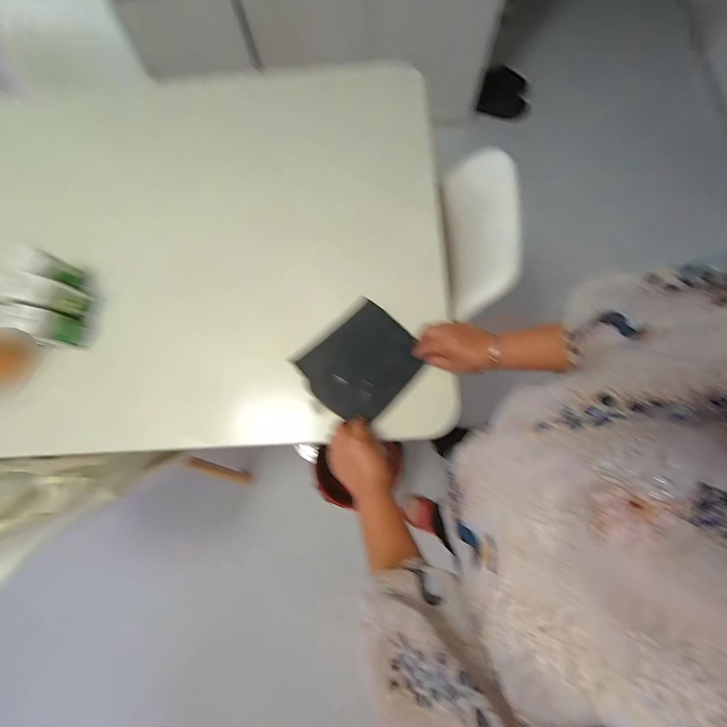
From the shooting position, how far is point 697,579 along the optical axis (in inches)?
6.31

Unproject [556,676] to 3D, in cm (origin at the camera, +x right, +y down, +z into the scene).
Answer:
(10.1, 16.4, 18.2)

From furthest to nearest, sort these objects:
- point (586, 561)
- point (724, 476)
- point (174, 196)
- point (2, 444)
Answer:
point (174, 196), point (2, 444), point (586, 561), point (724, 476)

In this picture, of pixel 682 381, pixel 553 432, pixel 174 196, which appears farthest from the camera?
pixel 174 196

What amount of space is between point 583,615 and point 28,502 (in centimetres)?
91.4

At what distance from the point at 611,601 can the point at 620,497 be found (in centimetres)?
6.1

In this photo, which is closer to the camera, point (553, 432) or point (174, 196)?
point (553, 432)

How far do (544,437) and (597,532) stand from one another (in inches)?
2.85

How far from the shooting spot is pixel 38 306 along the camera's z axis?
0.562 meters

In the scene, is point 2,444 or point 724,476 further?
point 2,444

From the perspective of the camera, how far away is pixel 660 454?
0.192 meters

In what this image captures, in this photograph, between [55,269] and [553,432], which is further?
[55,269]

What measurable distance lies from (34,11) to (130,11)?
0.441 m

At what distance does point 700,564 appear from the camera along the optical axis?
164mm

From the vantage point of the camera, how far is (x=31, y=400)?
0.596 metres

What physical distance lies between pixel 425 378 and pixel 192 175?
2.032 feet

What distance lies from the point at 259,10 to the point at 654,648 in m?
1.707

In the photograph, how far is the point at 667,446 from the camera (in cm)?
18.8

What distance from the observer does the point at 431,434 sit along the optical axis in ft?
1.863

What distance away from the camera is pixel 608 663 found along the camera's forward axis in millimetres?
163

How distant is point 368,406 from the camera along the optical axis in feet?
1.910

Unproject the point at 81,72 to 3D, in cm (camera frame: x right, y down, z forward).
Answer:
(-72.9, -75.2, 90.0)

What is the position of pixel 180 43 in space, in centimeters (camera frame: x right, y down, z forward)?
(-65.0, -113.7, 123.7)
